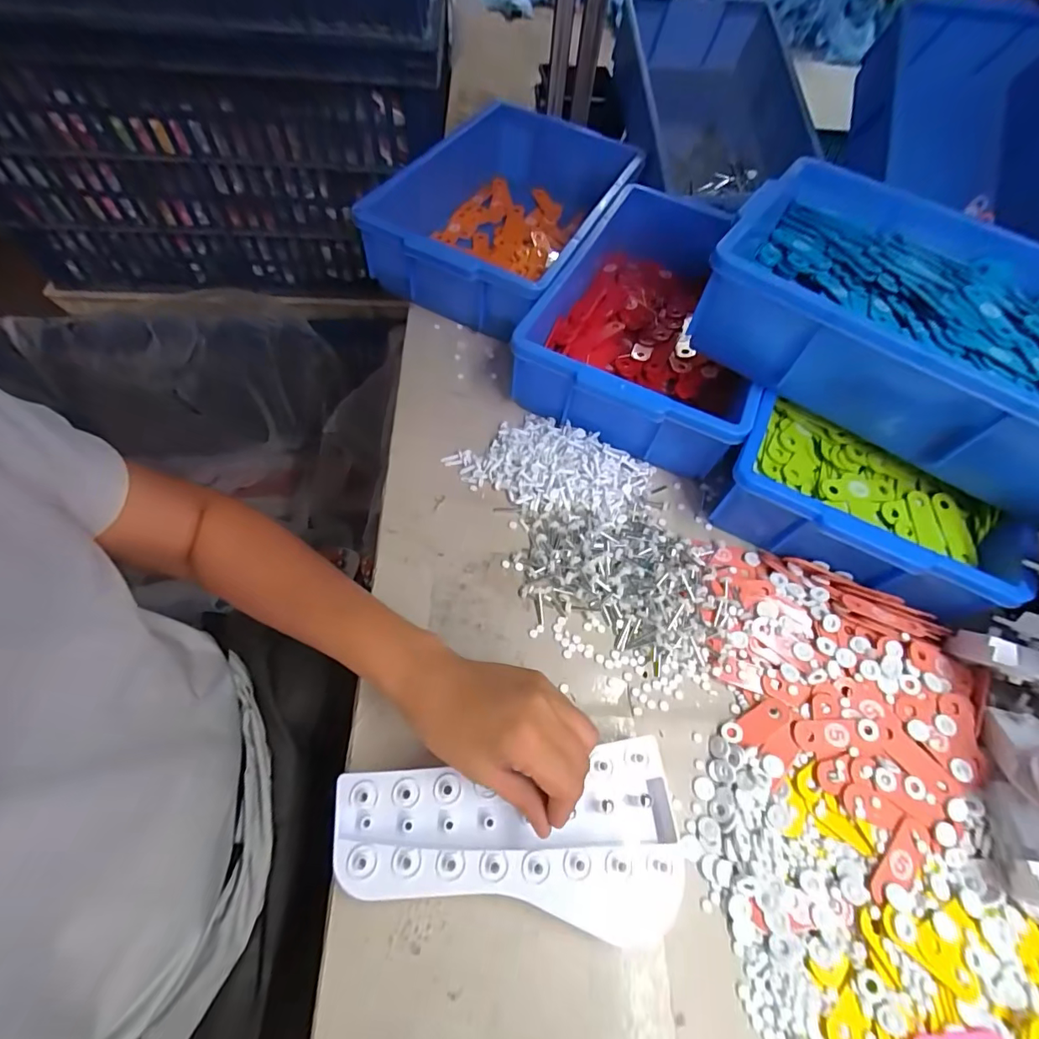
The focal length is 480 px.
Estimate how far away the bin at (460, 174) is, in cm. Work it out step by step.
Endpoints: (552, 117), (409, 301)
Real size: about 31.7 cm
Size in the image = sqrt((552 - 409)^2 + (301 - 117)^2) = 233 px
Distance = focal length * real size / size in the image = 480 * 31.7 / 233 = 65.3 cm
